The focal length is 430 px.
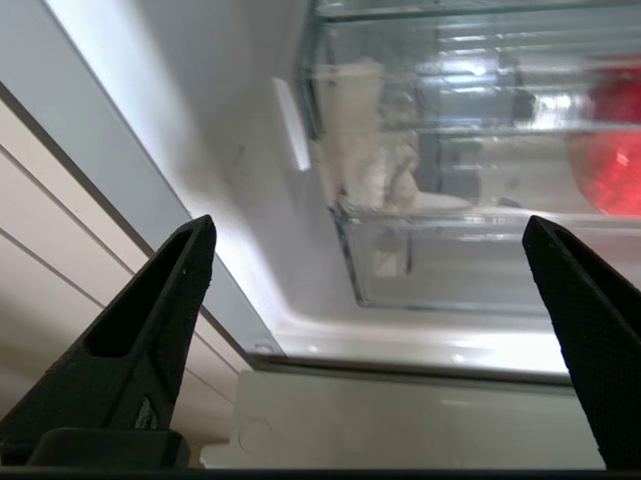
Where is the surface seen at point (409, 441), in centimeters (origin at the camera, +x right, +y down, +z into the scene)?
(5.0, 11.3, 23.9)

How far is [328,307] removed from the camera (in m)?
0.236

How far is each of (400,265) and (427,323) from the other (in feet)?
0.112

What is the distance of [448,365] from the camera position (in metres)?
0.253

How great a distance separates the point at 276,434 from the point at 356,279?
0.104 metres

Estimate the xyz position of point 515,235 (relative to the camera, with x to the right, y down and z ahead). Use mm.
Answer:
(106, -2, 230)

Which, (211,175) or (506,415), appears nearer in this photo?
(211,175)

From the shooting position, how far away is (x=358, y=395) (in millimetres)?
256

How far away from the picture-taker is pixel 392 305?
0.232 m

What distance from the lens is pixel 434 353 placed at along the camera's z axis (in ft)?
0.817

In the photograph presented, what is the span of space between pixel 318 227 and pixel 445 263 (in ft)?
0.258

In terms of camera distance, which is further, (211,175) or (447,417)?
(447,417)

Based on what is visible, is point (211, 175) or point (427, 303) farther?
point (427, 303)

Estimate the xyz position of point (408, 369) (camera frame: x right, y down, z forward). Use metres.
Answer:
(0.053, 0.079, 0.260)

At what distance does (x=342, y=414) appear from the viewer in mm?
251

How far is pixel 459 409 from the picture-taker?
0.800 feet

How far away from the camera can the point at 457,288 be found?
229mm

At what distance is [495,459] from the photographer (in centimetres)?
22.7

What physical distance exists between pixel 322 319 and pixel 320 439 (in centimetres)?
7.0

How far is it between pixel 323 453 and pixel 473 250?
5.56 inches
